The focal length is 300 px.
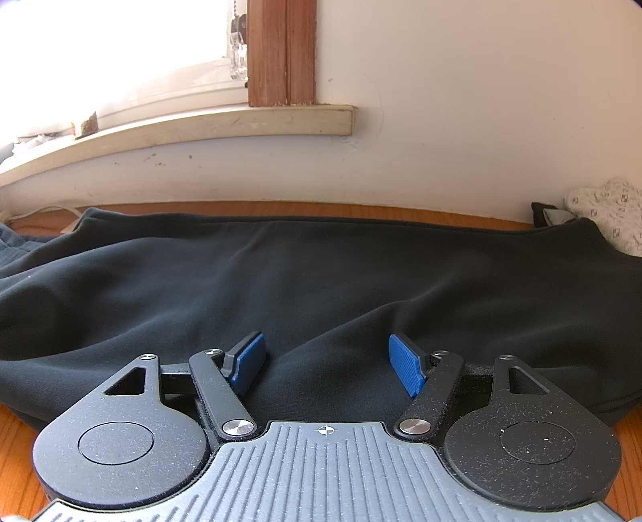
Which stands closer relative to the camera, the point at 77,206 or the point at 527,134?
the point at 527,134

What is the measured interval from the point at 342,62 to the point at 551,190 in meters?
0.298

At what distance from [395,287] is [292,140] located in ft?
0.729

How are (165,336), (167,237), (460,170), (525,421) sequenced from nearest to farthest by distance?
(525,421) → (165,336) → (167,237) → (460,170)

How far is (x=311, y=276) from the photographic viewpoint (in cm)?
18.4

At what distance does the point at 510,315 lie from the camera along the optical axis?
0.151 meters

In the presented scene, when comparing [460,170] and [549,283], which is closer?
[549,283]

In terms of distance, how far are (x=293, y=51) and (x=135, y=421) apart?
0.321 meters

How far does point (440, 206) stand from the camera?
1.103 ft

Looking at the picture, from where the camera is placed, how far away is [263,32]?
234 millimetres

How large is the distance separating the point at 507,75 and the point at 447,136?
4.39 inches

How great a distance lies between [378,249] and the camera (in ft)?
0.686

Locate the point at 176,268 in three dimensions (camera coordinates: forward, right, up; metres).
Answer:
(0.190, -0.098, 0.003)

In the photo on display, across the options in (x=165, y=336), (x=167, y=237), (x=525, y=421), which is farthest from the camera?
(x=167, y=237)

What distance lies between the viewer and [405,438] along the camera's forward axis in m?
0.056

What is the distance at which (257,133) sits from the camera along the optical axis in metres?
0.279

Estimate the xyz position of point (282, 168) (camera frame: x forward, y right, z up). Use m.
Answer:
(0.335, -0.043, 0.122)

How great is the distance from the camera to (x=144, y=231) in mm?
219

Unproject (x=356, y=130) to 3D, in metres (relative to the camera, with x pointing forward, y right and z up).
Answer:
(0.300, 0.039, 0.154)

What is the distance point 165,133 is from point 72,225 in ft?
0.663

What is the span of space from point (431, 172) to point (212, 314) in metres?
0.280

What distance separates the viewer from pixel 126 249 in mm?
194
